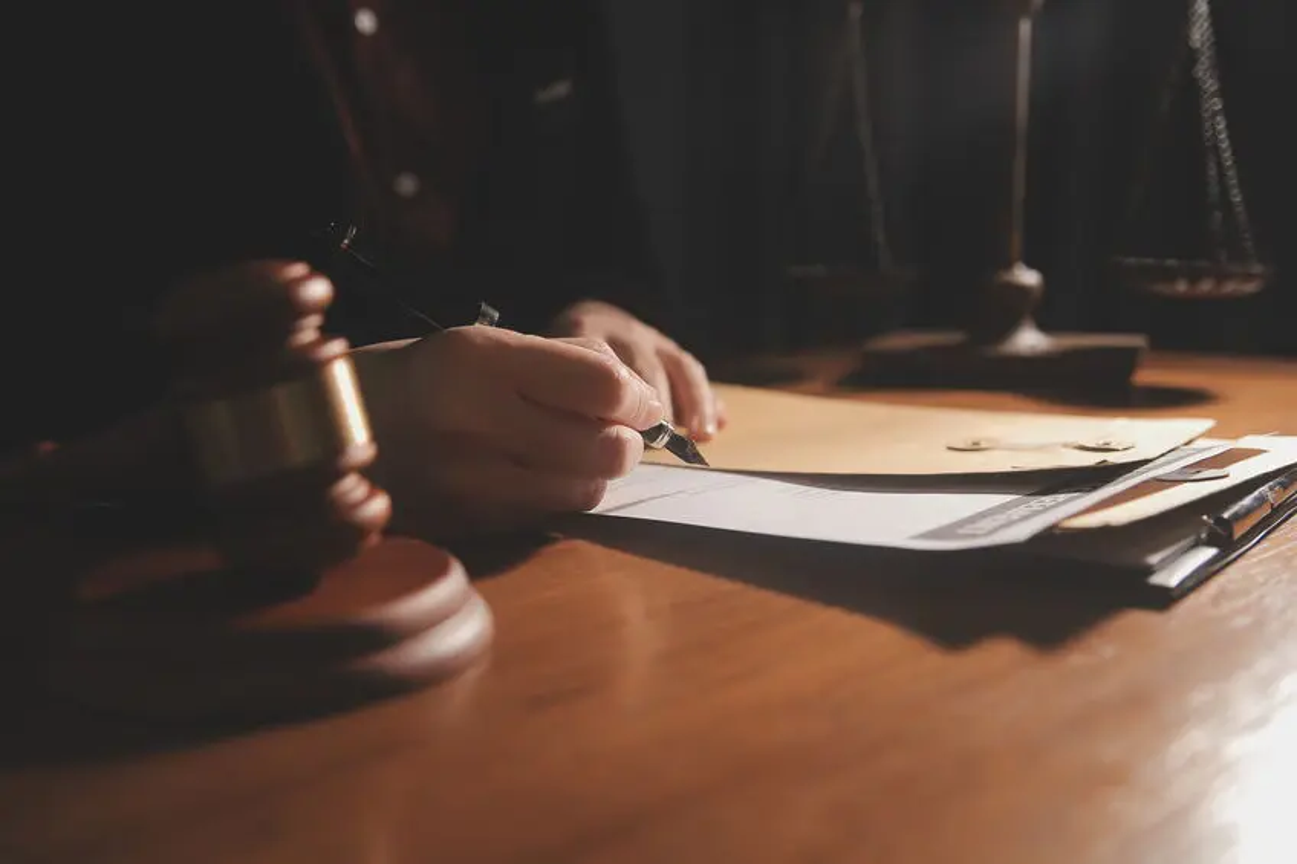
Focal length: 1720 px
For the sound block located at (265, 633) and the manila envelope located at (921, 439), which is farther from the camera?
The manila envelope
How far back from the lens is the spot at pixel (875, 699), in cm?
46.5cm
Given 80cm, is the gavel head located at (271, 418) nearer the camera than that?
Yes
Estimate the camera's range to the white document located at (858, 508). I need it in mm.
616mm
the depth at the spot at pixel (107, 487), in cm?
66.2cm
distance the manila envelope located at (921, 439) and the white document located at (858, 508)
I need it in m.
0.127m
